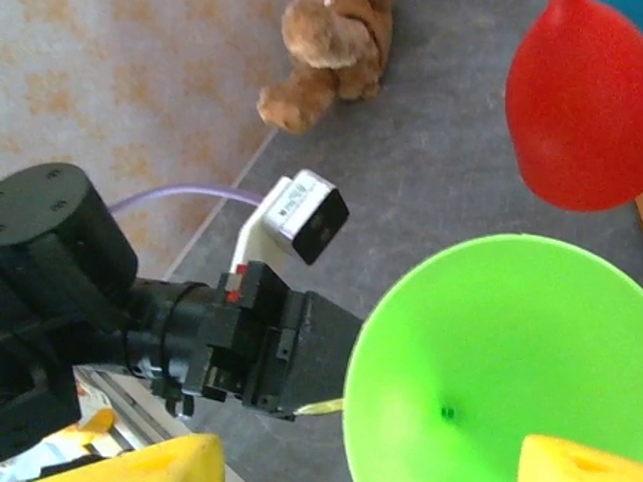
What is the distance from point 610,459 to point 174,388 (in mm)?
265

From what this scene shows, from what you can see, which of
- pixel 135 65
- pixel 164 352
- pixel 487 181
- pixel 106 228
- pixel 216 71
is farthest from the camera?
pixel 216 71

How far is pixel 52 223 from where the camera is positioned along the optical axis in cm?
25.6

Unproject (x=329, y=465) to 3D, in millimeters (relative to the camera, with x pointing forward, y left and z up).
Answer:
(493, -7, -199)

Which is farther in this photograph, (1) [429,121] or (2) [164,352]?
(1) [429,121]

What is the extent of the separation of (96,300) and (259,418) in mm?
314

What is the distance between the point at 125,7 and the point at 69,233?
19.68 inches

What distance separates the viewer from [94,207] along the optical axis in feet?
0.90

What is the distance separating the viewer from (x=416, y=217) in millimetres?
584

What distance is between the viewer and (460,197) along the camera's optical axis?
1.869 ft

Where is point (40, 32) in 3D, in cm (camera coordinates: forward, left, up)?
(62.0, 29.5, 22.0)

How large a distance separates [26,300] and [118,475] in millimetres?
229

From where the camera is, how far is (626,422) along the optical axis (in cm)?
14.7

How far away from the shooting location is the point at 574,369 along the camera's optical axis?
6.23 inches

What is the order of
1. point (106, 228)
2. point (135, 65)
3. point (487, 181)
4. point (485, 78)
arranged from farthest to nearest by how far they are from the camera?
point (135, 65)
point (485, 78)
point (487, 181)
point (106, 228)

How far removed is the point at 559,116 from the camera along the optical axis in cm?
26.0

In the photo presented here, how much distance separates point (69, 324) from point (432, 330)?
226mm

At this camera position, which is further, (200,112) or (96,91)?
(200,112)

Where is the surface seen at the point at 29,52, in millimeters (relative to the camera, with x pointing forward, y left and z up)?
(618, 306, 198)

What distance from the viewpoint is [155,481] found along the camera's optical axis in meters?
0.07

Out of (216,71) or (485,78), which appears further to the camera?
(216,71)

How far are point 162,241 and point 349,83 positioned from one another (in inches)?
13.23

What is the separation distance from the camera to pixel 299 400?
269mm
